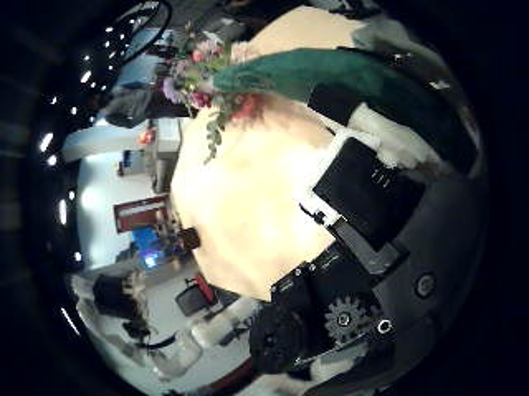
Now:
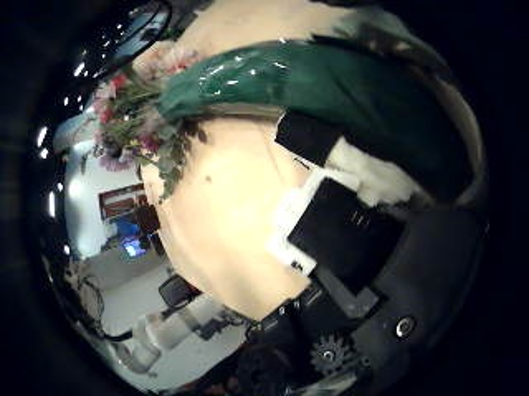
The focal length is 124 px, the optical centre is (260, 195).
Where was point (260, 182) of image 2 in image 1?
[307, 234]
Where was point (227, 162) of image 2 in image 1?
[290, 223]
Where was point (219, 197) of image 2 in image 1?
[283, 236]
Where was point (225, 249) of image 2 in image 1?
[282, 261]
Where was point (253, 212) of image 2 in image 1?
[303, 244]
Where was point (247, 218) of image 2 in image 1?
[299, 247]
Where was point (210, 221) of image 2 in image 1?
[274, 247]
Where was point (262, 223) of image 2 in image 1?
[306, 249]
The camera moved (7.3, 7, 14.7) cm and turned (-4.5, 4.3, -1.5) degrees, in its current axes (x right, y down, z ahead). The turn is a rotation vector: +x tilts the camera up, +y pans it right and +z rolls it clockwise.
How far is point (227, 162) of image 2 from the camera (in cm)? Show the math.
In image 1: (290, 223)
Lens distortion: small
Without the rotation = (290, 223) rotated by (4.5, -4.3, 1.5) degrees = (279, 213)
Disparity in x = 279 - 227 = 52 px
Pixels from centre = 279 - 260 = 19 px
Depth = (focal length * move right - pixels from centre * move ahead) / disparity = (124 * 7.3 - 19 * 14.7) / 52 = (905.2 - 279.3) / 52 = 625.9 / 52 = 12.0 cm
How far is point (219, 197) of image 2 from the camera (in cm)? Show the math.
In image 1: (283, 236)
Lens distortion: small
Without the rotation = (283, 236) rotated by (4.5, -4.3, 1.5) degrees = (272, 226)
Disparity in x = 272 - 219 = 53 px
Pixels from centre = 272 - 260 = 12 px
Depth = (focal length * move right - pixels from centre * move ahead) / disparity = (124 * 7.3 - 12 * 14.7) / 53 = (905.2 - 176.4) / 53 = 728.8 / 53 = 13.8 cm
